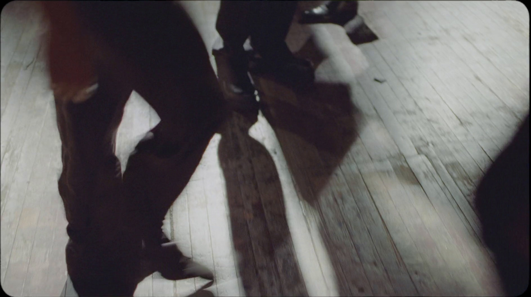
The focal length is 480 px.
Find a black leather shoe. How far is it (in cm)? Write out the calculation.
Location: (235, 77)
Endpoints: (220, 38), (247, 111)
Size in the image = sqrt((247 - 220)^2 + (111 - 38)^2) = 78 px
Actual size ≈ 25.0 cm
Distance from the camera = focal length * actual size / size in the image = 480 * 25.0 / 78 = 153.8 cm
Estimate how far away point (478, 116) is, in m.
1.545
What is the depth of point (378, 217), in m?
1.280
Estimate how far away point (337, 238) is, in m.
1.240
